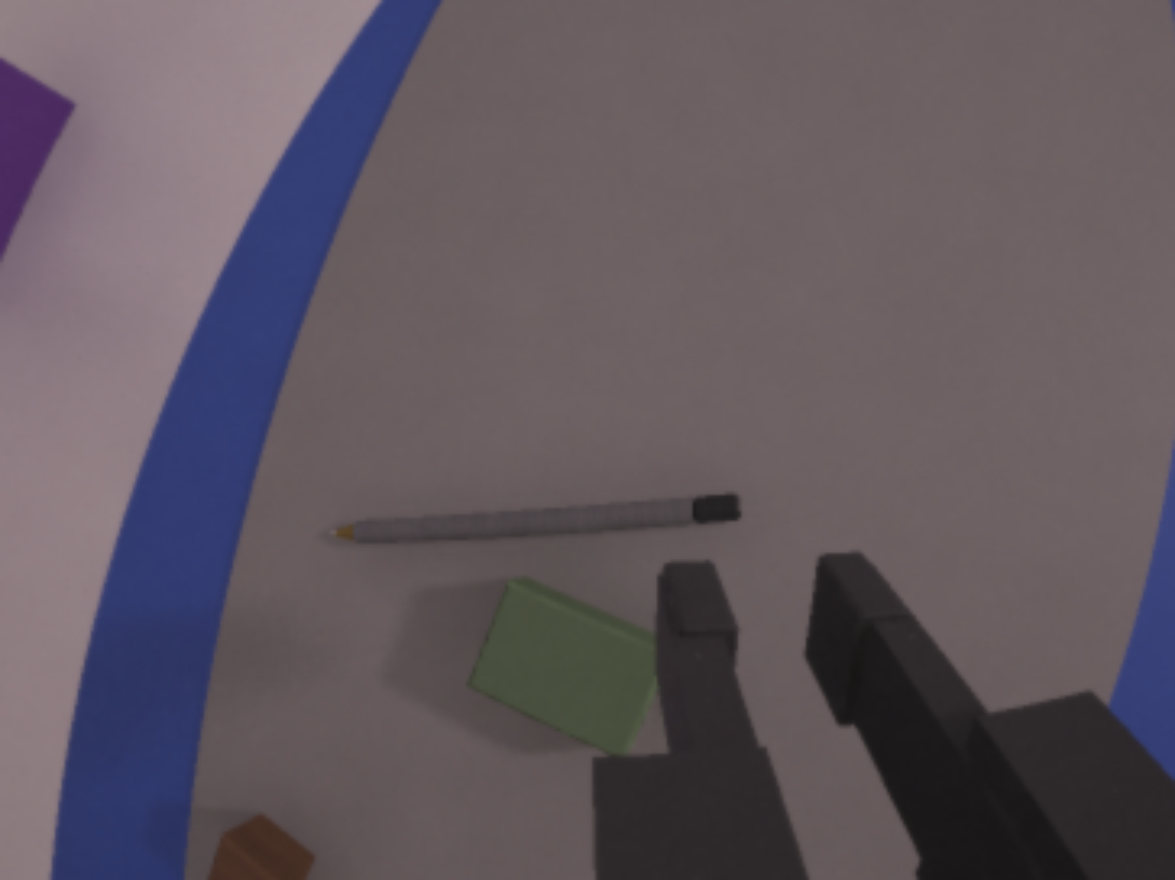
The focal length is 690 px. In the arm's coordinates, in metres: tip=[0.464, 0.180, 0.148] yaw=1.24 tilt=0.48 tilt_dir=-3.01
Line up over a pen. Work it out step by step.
Pen: at (545, 522)
Going straight down, the gripper lands at: (755, 576)
Gap right in the image ≈ -0.058 m
Gap up in the image ≈ 0.017 m
Image right, in the arm's axes = (cos(yaw), sin(yaw)) = (cos(1.24), sin(1.24)) = (0.325, 0.946)
Image up, in the arm's axes = (-sin(yaw), cos(yaw)) = (-0.946, 0.325)
Move = gap right · image right + gap up · image up = -0.058 · (0.325, 0.946) + 0.017 · (-0.946, 0.325) = (-0.035, -0.049) m
New position = tip + move = (0.464, 0.180) + (-0.035, -0.049) = (0.429, 0.131) m
Distance to move = √((-0.035)² + (-0.049)²) = 0.060 m
Lined up before moving (within 0.02 m)? 0.060 ≥ 0.02, so no
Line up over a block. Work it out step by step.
Block: at (568, 664)
Going straight down, the gripper lands at: (755, 576)
Gap right in the image ≈ -0.050 m
Gap up in the image ≈ -0.021 m
Image right, in the arm's axes = (cos(yaw), sin(yaw)) = (cos(1.24), sin(1.24)) = (0.325, 0.946)
Image up, in the arm's axes = (-sin(yaw), cos(yaw)) = (-0.946, 0.325)
Move = gap right · image right + gap up · image up = -0.050 · (0.325, 0.946) + (-0.021) · (-0.946, 0.325) = (0.004, -0.054) m
New position = tip + move = (0.464, 0.180) + (0.004, -0.054) = (0.468, 0.126) m
Distance to move = √(0.004² + (-0.054)²) = 0.054 m
Lined up before moving (within 0.02 m)? 0.054 ≥ 0.02, so no
